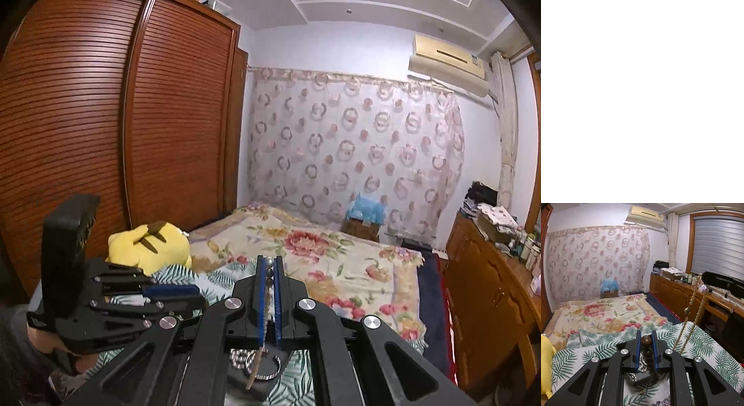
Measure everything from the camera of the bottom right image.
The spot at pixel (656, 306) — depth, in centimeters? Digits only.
124.1
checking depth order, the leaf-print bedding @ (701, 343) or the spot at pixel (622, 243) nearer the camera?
leaf-print bedding @ (701, 343)
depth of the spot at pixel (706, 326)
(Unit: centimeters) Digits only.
136.4
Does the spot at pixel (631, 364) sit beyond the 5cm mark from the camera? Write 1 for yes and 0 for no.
1
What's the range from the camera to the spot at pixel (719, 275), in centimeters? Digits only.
9.2
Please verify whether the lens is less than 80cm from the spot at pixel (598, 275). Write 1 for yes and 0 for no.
0
